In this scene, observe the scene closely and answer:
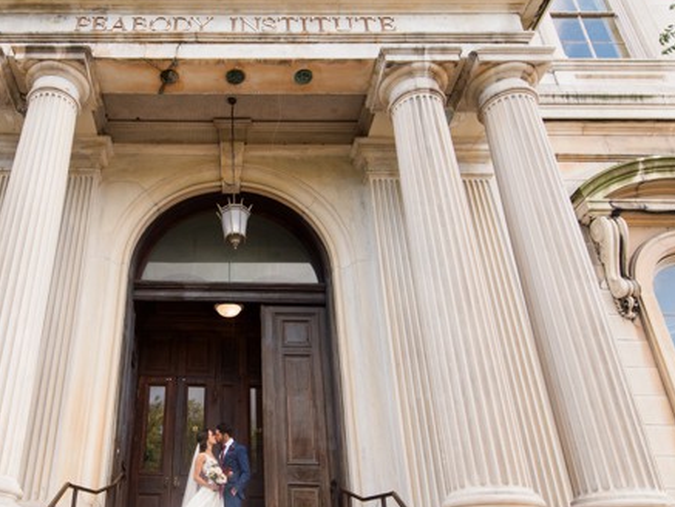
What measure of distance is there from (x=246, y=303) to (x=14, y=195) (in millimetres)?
3696

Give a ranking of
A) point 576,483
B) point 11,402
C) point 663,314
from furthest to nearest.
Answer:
point 663,314 → point 576,483 → point 11,402

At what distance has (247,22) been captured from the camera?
23.2ft

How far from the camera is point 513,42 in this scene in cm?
746

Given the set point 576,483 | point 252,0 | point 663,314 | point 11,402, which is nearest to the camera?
point 11,402

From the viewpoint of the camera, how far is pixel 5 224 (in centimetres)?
550

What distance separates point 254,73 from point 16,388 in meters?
4.29

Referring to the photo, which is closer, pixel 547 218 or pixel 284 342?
pixel 547 218

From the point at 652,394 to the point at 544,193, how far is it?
2867mm

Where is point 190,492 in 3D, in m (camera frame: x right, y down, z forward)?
(-1.58, 2.56, 6.40)

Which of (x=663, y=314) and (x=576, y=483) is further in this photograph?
(x=663, y=314)

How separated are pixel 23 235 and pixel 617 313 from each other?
6768 millimetres

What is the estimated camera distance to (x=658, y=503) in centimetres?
531

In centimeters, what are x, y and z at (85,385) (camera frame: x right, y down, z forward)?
(-292, 153, 675)

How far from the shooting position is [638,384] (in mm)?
7825

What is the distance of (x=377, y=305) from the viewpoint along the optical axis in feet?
25.8

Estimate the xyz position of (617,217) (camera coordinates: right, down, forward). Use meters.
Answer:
(3.29, -0.41, 8.72)

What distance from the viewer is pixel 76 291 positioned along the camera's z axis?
710cm

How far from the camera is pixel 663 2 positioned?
1168 cm

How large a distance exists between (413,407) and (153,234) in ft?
13.7

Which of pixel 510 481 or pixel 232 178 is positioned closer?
pixel 510 481

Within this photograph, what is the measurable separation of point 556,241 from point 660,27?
6623mm

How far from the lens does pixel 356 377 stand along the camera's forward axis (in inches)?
297
